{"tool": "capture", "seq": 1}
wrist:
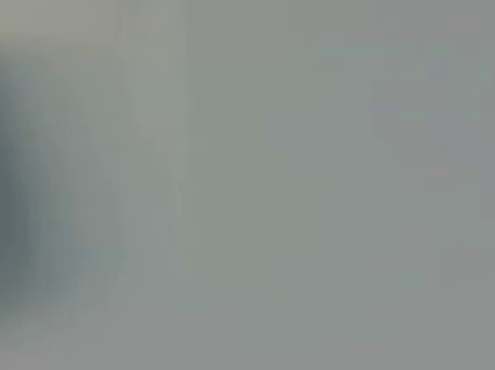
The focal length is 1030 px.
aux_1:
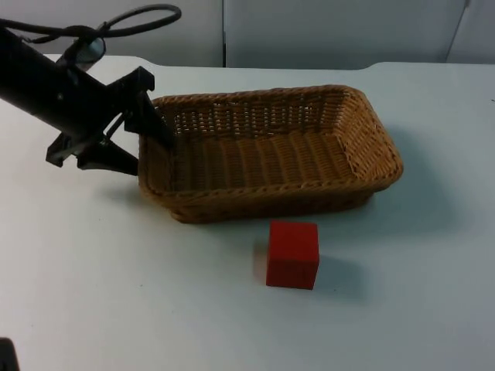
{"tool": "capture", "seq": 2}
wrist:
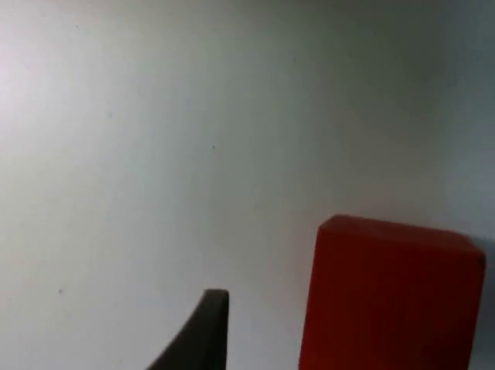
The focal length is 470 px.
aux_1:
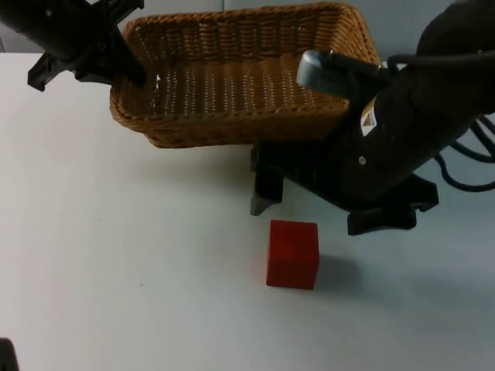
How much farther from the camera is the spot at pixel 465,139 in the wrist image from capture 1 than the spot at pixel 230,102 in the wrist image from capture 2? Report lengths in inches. 13.6 inches
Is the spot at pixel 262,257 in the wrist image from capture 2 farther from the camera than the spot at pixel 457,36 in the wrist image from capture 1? nope
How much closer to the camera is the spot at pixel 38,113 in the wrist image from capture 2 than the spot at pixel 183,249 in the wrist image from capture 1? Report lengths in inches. 10.0 inches
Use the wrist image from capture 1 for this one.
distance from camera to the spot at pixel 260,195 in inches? approximately 20.6 inches
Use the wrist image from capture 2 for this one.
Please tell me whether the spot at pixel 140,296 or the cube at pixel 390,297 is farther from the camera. the spot at pixel 140,296
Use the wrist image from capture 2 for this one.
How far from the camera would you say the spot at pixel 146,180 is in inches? approximately 8.9 inches
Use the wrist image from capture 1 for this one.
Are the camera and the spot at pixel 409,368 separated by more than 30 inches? nope
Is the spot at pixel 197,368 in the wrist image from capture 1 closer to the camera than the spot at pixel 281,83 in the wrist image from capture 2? nope
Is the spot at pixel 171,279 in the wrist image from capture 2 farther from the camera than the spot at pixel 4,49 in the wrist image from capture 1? nope
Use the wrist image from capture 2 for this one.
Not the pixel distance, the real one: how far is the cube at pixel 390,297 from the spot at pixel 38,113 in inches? approximately 7.6 inches
